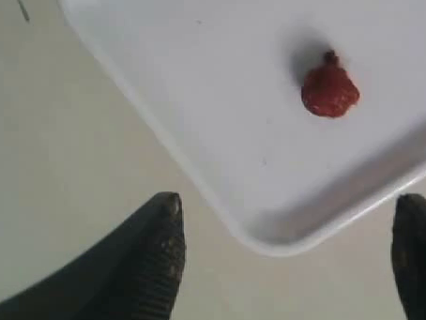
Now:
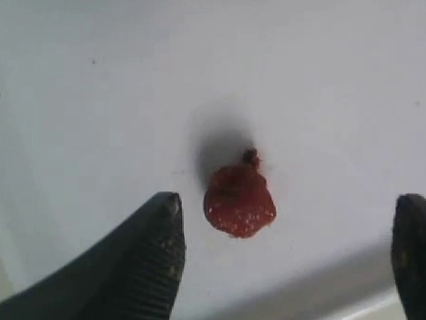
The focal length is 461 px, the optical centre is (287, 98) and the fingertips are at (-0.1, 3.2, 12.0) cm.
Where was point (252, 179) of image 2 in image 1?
[335, 72]
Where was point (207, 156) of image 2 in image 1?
[297, 62]
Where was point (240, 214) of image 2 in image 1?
[331, 99]
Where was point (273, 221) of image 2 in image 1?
[358, 100]
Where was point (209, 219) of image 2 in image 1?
[307, 107]
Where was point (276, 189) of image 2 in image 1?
[355, 75]
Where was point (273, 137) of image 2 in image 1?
[346, 37]
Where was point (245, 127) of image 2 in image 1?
[323, 34]
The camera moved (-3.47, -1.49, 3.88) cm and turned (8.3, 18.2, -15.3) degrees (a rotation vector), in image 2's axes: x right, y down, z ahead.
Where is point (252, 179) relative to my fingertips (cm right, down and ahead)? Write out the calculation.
In image 1: (335, 72)
Lens distortion: small
Corrected for the turn = (335, 72) rotated by (-8.3, -18.2, 15.3) degrees = (185, 133)
Parallax in x = 185 − 252 = -67 px
Pixels from centre = 185 − 287 = -102 px
Depth = (focal length × move right − pixels from centre × move ahead) ÷ parallax = (461 × (-3.47) − (-102) × 3.88) ÷ (-67) = (-1599.67 − (-395.76)) ÷ (-67) = -1203.91 ÷ (-67) = 18.0 cm
Right of the camera = (x − centre x) × depth ÷ focal length = (252 − 287) × 18.0 ÷ 461 = -1.4 cm
Down from the camera = (y − centre y) × depth ÷ focal length = (179 − 98) × 18.0 ÷ 461 = 3.2 cm
From the fingertips = (right, down, depth) − fingertips = (-1.4, 3.2, 18.0) − (-0.1, 3.2, 12.0) = (-1.3, 0.0, 6.0) cm
If I closed now, would that point be between the fingertips? no
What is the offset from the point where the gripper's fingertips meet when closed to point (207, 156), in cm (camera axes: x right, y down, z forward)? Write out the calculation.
In image 1: (297, 62)
Lens distortion: small
Corrected for the turn = (297, 62) rotated by (-8.3, -18.2, 15.3) degrees = (149, 112)
Parallax in x = 149 − 207 = -58 px
Pixels from centre = 149 − 287 = -138 px
Depth = (focal length × move right − pixels from centre × move ahead) ÷ parallax = (461 × (-3.47) − (-138) × 3.88) ÷ (-58) = (-1599.67 − (-535.44)) ÷ (-58) = -1064.23 ÷ (-58) = 18.3 cm
Right of the camera = (x − centre x) × depth ÷ focal length = (207 − 287) × 18.3 ÷ 461 = -3.2 cm
Down from the camera = (y − centre y) × depth ÷ focal length = (156 − 98) × 18.3 ÷ 461 = 2.3 cm
From the fingertips = (right, down, depth) − fingertips = (-3.2, 2.3, 18.3) − (-0.1, 3.2, 12.0) = (-3.1, -0.9, 6.3) cm
If I closed now, would that point be between the fingertips? no
